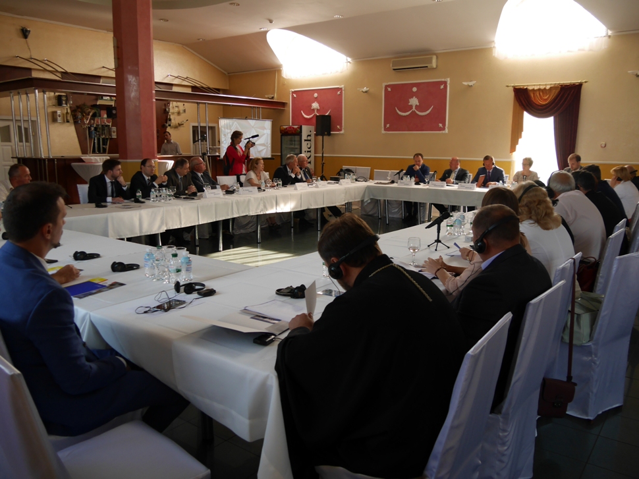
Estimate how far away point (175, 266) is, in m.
2.909
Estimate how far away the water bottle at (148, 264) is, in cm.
312.4
